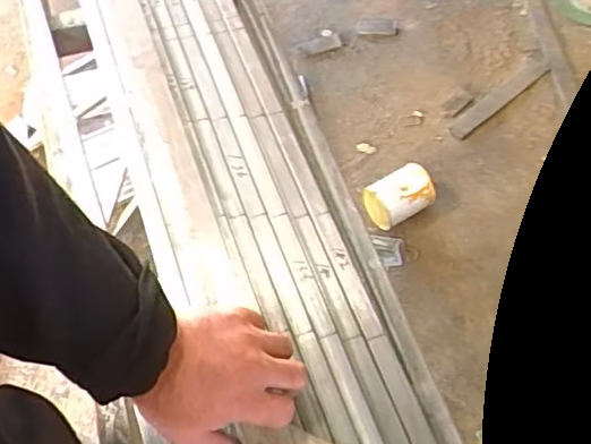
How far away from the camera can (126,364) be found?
0.43 metres

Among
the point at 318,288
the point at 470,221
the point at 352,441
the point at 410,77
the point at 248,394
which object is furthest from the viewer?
the point at 410,77

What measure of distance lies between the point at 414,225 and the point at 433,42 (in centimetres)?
54.1

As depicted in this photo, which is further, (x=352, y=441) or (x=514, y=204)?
(x=514, y=204)

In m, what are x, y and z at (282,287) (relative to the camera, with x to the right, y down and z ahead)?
(-0.013, 0.063, 0.609)

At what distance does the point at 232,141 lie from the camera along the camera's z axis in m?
0.69

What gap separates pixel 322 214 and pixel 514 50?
1255 millimetres

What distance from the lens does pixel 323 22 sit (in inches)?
65.20

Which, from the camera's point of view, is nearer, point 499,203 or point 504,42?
point 499,203

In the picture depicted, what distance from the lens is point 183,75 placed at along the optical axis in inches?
28.65

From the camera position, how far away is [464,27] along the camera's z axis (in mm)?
1684

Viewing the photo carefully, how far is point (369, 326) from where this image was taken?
0.60m

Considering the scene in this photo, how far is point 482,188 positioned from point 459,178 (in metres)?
0.06

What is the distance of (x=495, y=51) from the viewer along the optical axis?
5.499ft

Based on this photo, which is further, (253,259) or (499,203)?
(499,203)

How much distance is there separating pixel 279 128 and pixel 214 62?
12.4cm

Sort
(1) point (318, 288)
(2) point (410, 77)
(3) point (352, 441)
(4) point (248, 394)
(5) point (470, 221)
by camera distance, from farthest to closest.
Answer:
(2) point (410, 77) → (5) point (470, 221) → (1) point (318, 288) → (3) point (352, 441) → (4) point (248, 394)

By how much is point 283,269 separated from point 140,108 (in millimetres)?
258

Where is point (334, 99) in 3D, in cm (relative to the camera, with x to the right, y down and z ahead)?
(9.7, -30.6, 157.0)

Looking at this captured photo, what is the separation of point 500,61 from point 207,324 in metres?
1.43

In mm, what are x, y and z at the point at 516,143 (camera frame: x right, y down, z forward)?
(548, -195, 1563)

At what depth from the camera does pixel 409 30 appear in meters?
1.66

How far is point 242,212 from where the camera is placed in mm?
649
